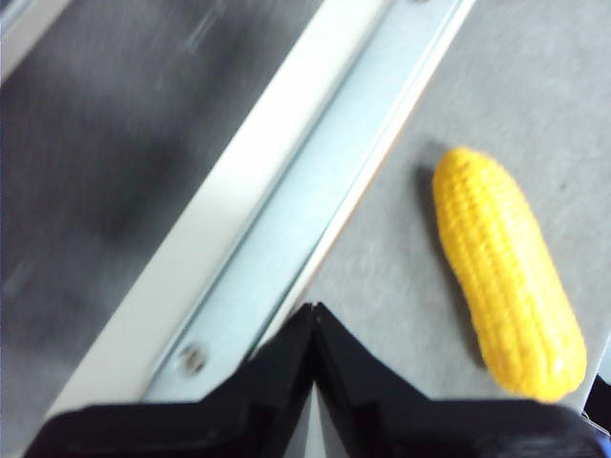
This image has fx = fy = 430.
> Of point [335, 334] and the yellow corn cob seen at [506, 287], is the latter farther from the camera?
yes
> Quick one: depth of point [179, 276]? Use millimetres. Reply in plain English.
Point [179, 276] sits 118 millimetres from the camera.
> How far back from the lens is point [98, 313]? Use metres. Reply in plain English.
Point [98, 313] has a depth from the camera of 0.20 metres.
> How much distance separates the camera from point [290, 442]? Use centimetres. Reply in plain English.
The distance between the lens and point [290, 442] is 9 centimetres.
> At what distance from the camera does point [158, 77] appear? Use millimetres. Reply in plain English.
From the viewpoint of this photo, point [158, 77] is 210 millimetres away.
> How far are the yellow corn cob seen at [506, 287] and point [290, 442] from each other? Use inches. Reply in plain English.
Taking depth into account, the yellow corn cob seen at [506, 287] and point [290, 442] are 6 inches apart.
